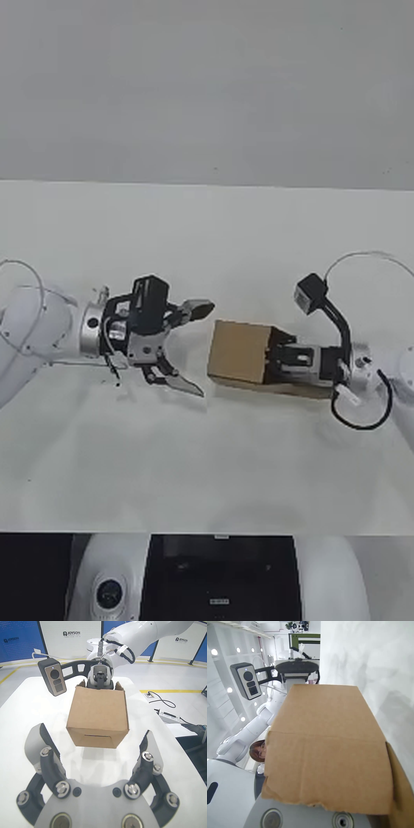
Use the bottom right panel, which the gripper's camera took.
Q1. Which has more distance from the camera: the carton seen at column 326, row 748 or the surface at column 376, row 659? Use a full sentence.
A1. Between the surface at column 376, row 659 and the carton seen at column 326, row 748, the one lying at greater depth is the surface at column 376, row 659.

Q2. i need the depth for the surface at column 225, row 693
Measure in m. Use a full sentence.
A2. The z-distance from the camera to the surface at column 225, row 693 is 4.195 m.

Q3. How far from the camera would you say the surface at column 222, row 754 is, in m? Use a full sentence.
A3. In camera coordinates, the surface at column 222, row 754 has a depth of 0.448 m.

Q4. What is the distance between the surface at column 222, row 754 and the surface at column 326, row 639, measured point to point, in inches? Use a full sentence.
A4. The surface at column 326, row 639 lies at a distance from the surface at column 222, row 754 of about 27.8 in.

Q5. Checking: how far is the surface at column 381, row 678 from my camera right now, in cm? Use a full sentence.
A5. The distance from the camera to the surface at column 381, row 678 is 12.5 cm.

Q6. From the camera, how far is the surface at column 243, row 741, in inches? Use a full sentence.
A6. Relative to the camera, the surface at column 243, row 741 sits at a depth of 18.9 in.

